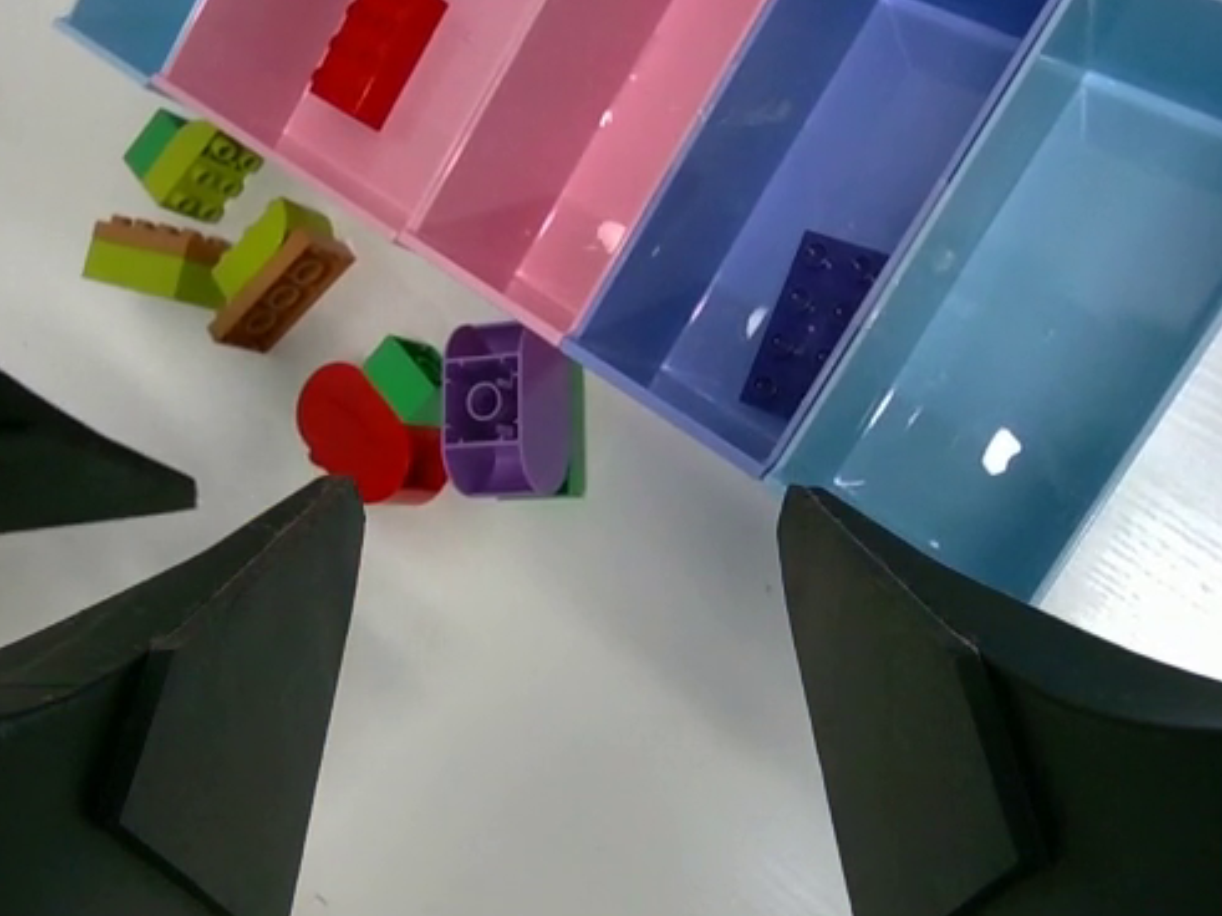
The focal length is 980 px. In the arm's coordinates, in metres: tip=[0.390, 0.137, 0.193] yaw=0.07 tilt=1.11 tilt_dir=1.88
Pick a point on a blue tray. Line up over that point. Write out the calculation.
Blue tray: at (1168, 125)
Going straight down, the gripper lands at: (822, 542)
Gap right in the picture: about 0.115 m
Gap up in the picture: about 0.124 m
Picture right, in the arm's axes = (cos(yaw), sin(yaw)) = (cos(0.07), sin(0.07)) = (0.998, 0.070)
Picture up, in the arm's axes = (-sin(yaw), cos(yaw)) = (-0.070, 0.998)
Move = gap right * picture right + gap up * picture up = 0.115 * (0.998, 0.070) + 0.124 * (-0.070, 0.998) = (0.106, 0.132) m
New position = tip + move = (0.390, 0.137) + (0.106, 0.132) = (0.496, 0.269) m
Distance to move = sqrt(0.106^2 + 0.132^2) = 0.169 m
Lined up before moving (within 0.02 m)? 0.169 >= 0.02, so no
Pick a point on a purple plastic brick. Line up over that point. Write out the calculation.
Purple plastic brick: at (503, 379)
Going straight down, the gripper lands at: (822, 542)
Gap right in the picture: about -0.100 m
Gap up in the picture: about 0.056 m
Picture right, in the arm's axes = (cos(yaw), sin(yaw)) = (cos(0.07), sin(0.07)) = (0.998, 0.070)
Picture up, in the arm's axes = (-sin(yaw), cos(yaw)) = (-0.070, 0.998)
Move = gap right * picture right + gap up * picture up = -0.100 * (0.998, 0.070) + 0.056 * (-0.070, 0.998) = (-0.104, 0.049) m
New position = tip + move = (0.390, 0.137) + (-0.104, 0.049) = (0.286, 0.186) m
Distance to move = sqrt((-0.104)^2 + 0.049^2) = 0.115 m
Lined up before moving (within 0.02 m)? 0.115 >= 0.02, so no
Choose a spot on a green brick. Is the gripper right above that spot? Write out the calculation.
Green brick: at (404, 367)
Going straight down, the gripper lands at: (822, 542)
Gap right in the picture: about -0.150 m
Gap up in the picture: about 0.068 m
Picture right, in the arm's axes = (cos(yaw), sin(yaw)) = (cos(0.07), sin(0.07)) = (0.998, 0.070)
Picture up, in the arm's axes = (-sin(yaw), cos(yaw)) = (-0.070, 0.998)
Move = gap right * picture right + gap up * picture up = -0.150 * (0.998, 0.070) + 0.068 * (-0.070, 0.998) = (-0.154, 0.057) m
New position = tip + move = (0.390, 0.137) + (-0.154, 0.057) = (0.236, 0.194) m
Distance to move = sqrt((-0.154)^2 + 0.057^2) = 0.164 m
Lined up (within 0.02 m)? 0.164 >= 0.02, so no
